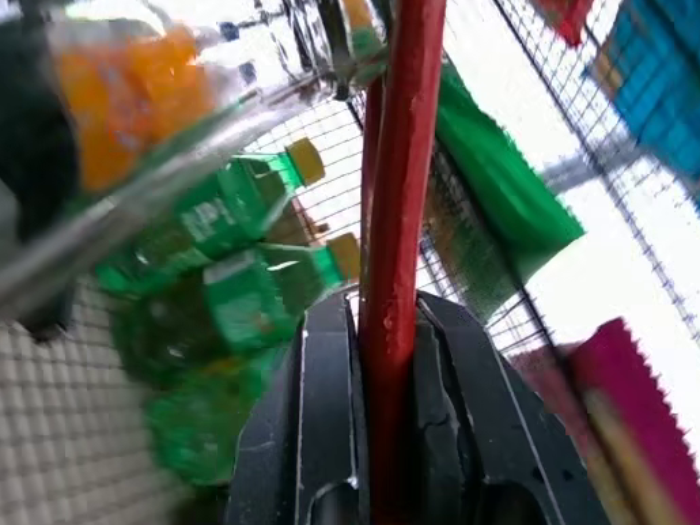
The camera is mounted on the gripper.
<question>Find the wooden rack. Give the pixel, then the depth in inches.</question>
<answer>I don't see the wooden rack anywhere in the frame.</answer>
<question>Please report the distance between the lens and the red handle @ x=405, y=167. Use inches. Reply in plain English.</question>
<answer>2.7 inches, roughly.</answer>
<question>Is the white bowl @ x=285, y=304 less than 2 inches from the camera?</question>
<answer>I can't answer that: there isn't a white bowl in the photo.</answer>
